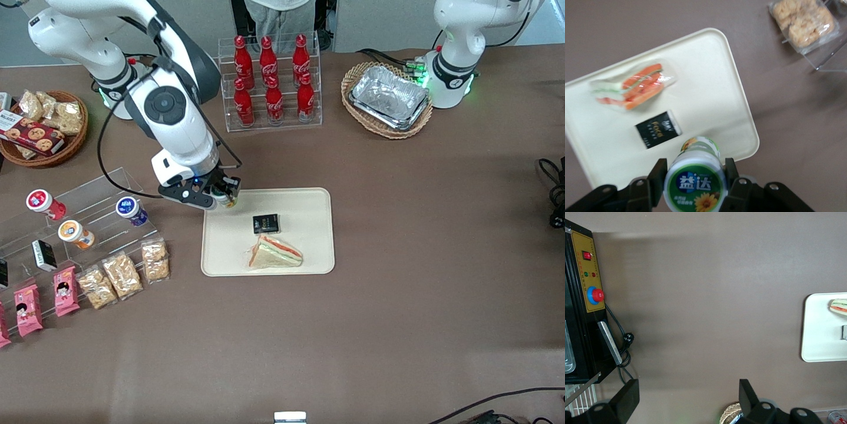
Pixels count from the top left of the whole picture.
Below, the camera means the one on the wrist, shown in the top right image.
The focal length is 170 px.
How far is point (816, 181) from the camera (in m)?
0.365
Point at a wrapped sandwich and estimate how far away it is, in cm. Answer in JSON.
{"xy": [633, 86], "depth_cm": 26.1}
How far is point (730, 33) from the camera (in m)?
0.324
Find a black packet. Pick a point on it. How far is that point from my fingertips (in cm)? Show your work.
Where the fingertips would meet: at (697, 164), depth: about 15.5 cm
Black packet: at (658, 129), depth: about 32.9 cm
Forward = object depth - fingertip depth = 32.9 - 15.5 = 17.4 cm
Right of the fingertips: about -8.6 cm
Down from the fingertips: about -0.9 cm
Straight-line distance = sqrt(forward^2 + right^2 + down^2) = sqrt(17.4^2 + (-8.6)^2 + (-0.9)^2) = 19.4 cm
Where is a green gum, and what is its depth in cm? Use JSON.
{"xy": [694, 178], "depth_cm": 13.3}
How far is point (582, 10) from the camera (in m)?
0.329
